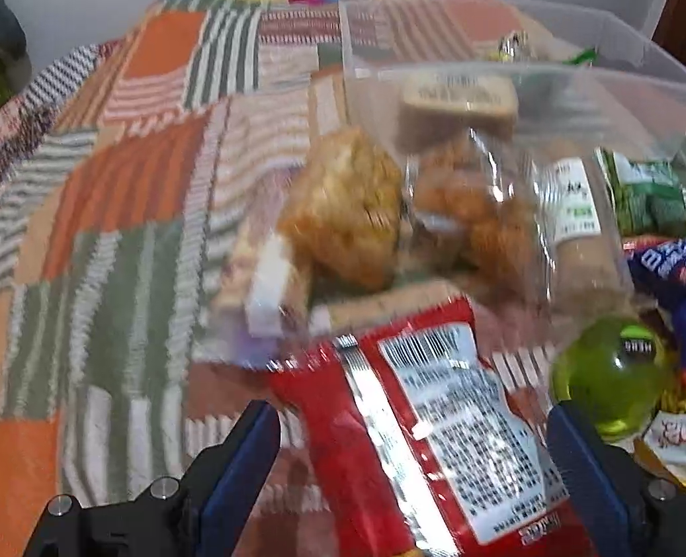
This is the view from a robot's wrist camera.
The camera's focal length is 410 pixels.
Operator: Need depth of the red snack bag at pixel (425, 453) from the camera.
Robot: 12 centimeters.
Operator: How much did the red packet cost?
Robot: The photo doesn't show what the red packet cost, so I can't tell.
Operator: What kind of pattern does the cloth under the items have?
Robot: It has a patchwork pattern of plain blocks and stripes.
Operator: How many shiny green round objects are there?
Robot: Just one.
